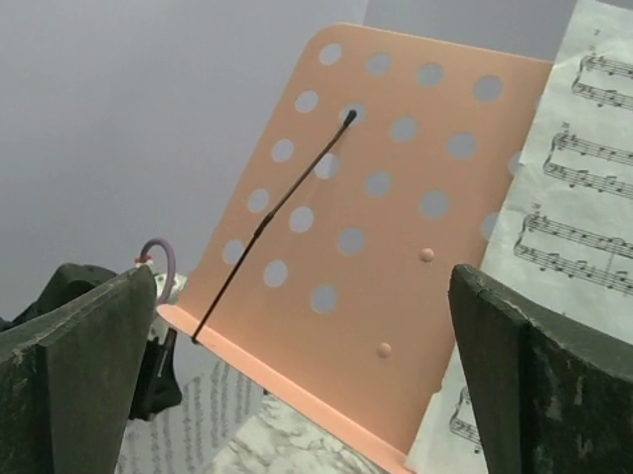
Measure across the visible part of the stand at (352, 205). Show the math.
Physical span ≈ 28.5 cm
Edge pixels: (326, 429), (374, 30)
Span in the image = √((374 - 326)² + (429 - 30)²) = 402 px
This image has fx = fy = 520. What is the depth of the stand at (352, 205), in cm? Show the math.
Depth = focal length × physical span / span in the image = 520 × 28.5 / 402 = 36.9 cm
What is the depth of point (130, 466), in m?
0.562
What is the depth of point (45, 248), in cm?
72.8
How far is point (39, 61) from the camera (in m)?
0.645
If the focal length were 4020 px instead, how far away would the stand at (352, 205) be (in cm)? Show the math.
Depth = focal length × physical span / span in the image = 4020 × 28.5 / 402 = 285.0 cm
